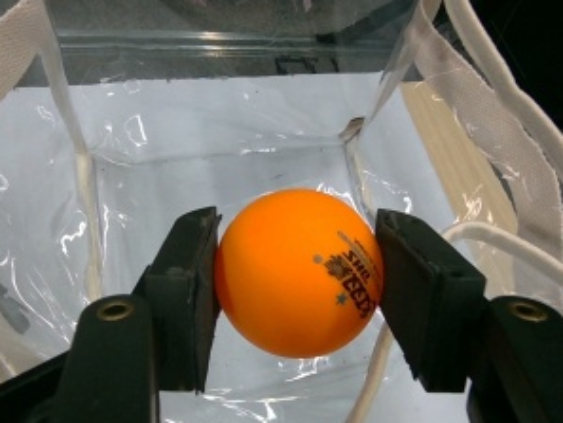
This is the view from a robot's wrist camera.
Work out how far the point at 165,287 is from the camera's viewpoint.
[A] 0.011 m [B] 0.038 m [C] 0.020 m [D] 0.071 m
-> D
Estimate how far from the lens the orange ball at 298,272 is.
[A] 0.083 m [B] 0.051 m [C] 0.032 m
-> A
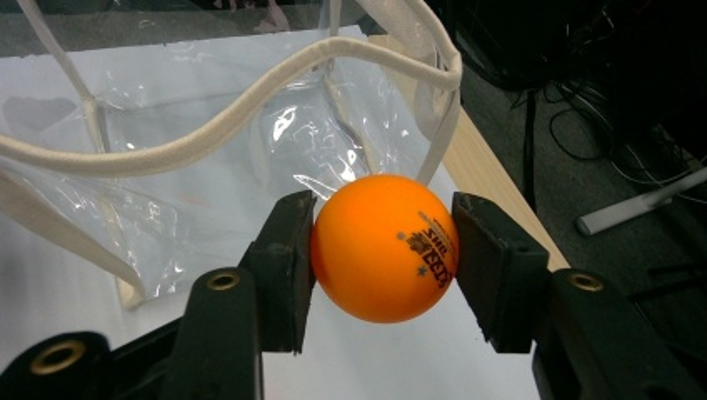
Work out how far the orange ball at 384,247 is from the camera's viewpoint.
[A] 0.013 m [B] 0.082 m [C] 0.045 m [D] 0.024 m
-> B
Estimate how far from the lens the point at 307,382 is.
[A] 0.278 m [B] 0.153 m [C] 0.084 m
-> A
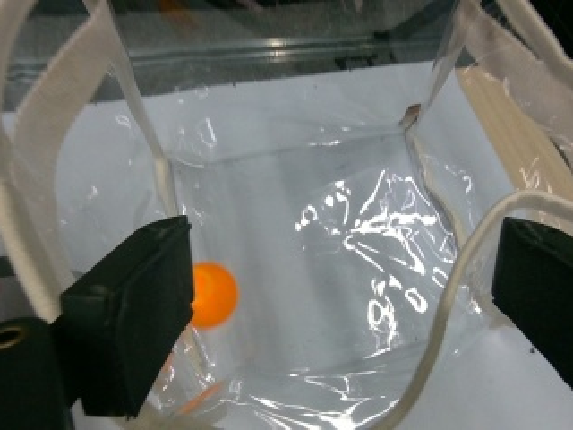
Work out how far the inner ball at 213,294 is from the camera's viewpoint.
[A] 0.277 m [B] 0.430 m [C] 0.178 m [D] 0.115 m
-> A
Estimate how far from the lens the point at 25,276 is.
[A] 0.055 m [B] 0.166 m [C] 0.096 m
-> C
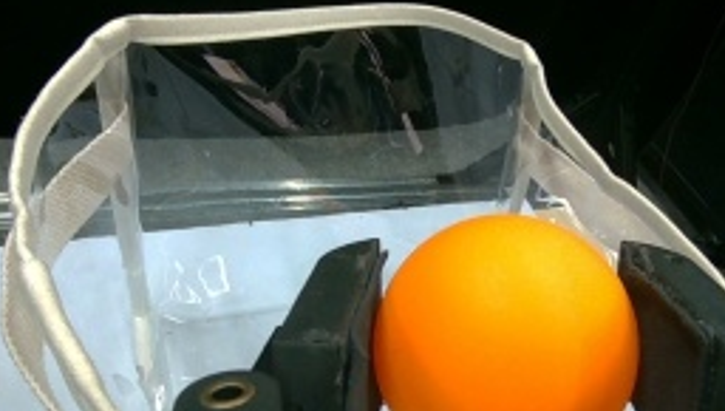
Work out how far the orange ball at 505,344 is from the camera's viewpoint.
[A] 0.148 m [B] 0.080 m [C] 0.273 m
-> B
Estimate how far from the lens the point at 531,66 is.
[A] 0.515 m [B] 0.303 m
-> B
